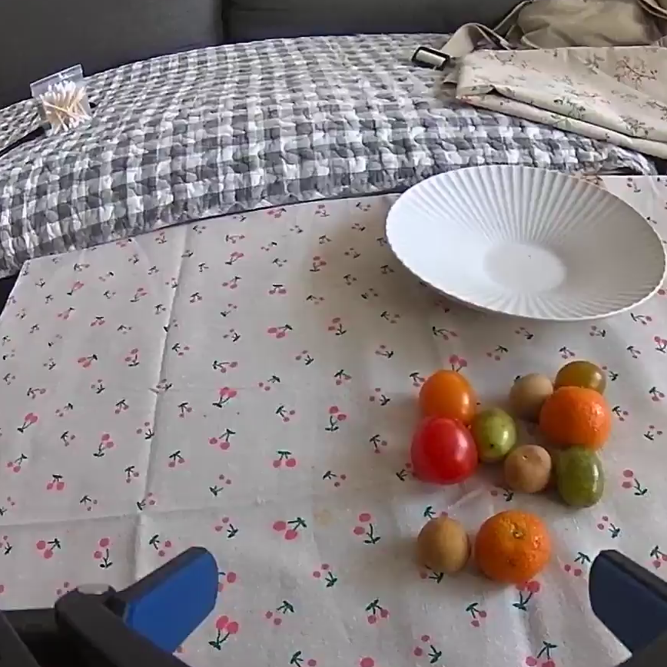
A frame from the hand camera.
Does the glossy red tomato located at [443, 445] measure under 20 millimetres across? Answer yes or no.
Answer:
no
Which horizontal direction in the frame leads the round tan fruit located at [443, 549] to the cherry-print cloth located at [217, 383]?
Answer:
left
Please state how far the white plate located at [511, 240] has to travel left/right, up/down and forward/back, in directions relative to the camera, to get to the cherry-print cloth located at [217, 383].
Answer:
215 millimetres left, 124 millimetres down and 85 millimetres back
